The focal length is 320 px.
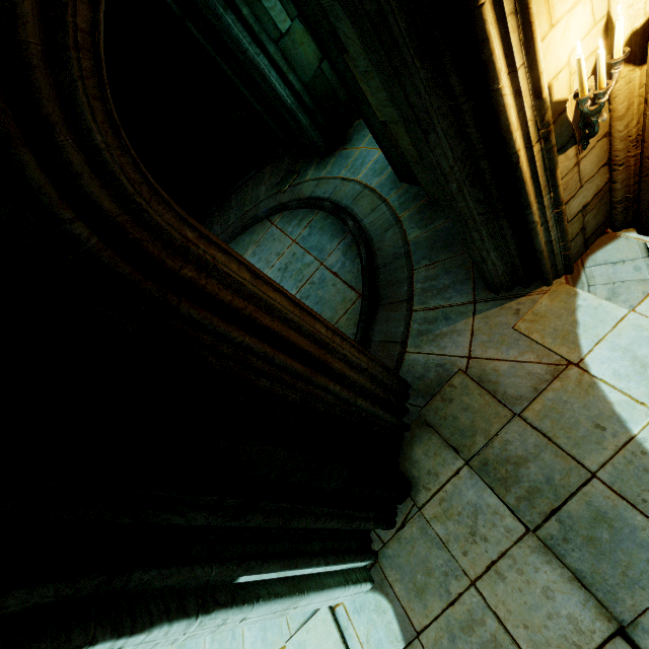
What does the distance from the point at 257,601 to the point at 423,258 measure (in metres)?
4.96

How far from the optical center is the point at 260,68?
755 cm

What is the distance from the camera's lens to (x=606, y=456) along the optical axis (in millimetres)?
3045

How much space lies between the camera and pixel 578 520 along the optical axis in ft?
9.73

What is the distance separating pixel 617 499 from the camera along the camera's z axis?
2.88 metres

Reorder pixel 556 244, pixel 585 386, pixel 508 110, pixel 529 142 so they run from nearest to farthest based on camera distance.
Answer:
pixel 508 110 < pixel 529 142 < pixel 585 386 < pixel 556 244

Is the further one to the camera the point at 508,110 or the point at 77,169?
the point at 508,110

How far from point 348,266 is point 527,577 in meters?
5.31

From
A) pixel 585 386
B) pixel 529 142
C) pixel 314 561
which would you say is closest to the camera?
pixel 529 142

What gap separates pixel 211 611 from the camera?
2260 millimetres

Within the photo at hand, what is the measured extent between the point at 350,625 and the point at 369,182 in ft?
25.4

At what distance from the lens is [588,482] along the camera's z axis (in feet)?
9.98

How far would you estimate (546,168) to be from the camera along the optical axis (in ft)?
9.41

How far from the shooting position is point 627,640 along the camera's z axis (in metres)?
2.57

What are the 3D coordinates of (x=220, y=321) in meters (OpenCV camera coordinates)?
(-0.71, -0.02, 2.22)

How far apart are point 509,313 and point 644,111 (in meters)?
2.25

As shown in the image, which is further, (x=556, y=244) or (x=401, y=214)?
(x=401, y=214)

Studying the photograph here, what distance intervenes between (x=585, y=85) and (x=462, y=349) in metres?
2.90

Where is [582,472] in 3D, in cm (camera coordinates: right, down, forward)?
(249, 142, 313)

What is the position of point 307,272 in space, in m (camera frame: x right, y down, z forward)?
(-0.39, -1.20, 7.48)

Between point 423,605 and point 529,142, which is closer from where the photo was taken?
point 529,142

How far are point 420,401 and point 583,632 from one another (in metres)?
2.45

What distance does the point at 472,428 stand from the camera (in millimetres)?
3824
